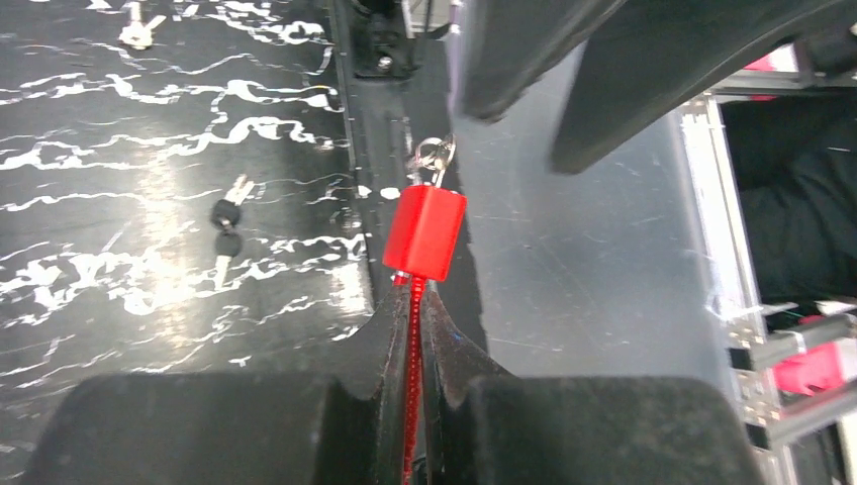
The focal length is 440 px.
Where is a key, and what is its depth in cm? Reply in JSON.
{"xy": [224, 217], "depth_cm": 40.2}
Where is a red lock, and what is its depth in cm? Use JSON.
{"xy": [430, 211], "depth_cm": 14.5}
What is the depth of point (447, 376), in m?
0.075
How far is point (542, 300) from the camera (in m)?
0.522
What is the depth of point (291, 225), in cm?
43.0
